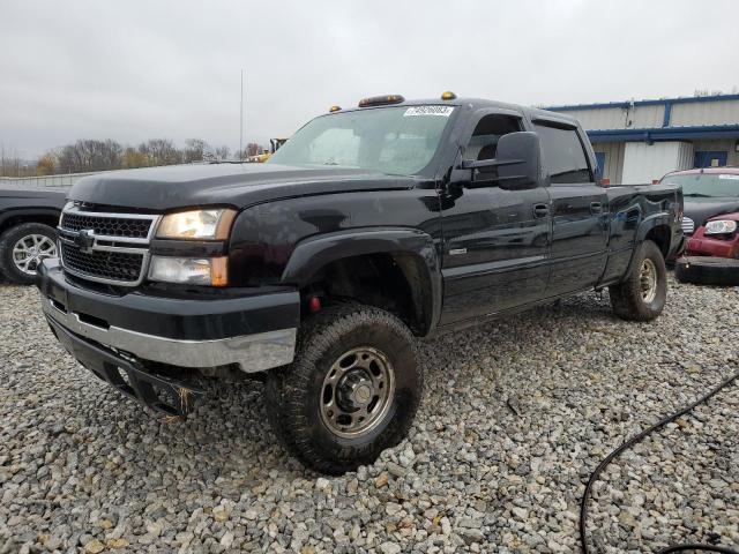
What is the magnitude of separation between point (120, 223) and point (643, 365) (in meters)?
3.87

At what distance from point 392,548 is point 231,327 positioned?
3.67 ft

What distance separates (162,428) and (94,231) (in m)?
1.23

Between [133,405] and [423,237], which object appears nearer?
[423,237]

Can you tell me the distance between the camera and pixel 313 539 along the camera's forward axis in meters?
2.23

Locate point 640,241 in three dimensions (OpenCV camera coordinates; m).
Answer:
(2.52, -0.33, 4.95)

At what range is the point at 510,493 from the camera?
254 centimetres

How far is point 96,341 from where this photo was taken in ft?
7.79

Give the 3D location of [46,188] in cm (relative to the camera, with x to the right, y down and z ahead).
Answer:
(-411, -113, 679)

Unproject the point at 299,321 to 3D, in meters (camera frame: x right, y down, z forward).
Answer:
(-0.30, 0.19, 2.31)

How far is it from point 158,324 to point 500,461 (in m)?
1.87

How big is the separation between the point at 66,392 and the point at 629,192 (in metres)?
4.70

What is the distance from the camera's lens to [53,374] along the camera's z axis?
384cm

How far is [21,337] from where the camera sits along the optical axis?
15.5 feet

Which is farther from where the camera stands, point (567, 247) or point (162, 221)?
point (567, 247)

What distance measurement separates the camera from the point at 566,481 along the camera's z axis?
265 cm

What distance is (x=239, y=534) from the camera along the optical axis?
2240mm

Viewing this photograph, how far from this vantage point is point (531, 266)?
11.8 feet

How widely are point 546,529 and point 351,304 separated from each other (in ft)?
4.40

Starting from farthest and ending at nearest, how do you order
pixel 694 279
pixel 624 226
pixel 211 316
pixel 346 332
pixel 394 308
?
1. pixel 694 279
2. pixel 624 226
3. pixel 394 308
4. pixel 346 332
5. pixel 211 316

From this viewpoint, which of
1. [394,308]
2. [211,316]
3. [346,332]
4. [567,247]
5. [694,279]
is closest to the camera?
[211,316]

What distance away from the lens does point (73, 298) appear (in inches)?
96.1

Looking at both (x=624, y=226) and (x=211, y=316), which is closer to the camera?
(x=211, y=316)
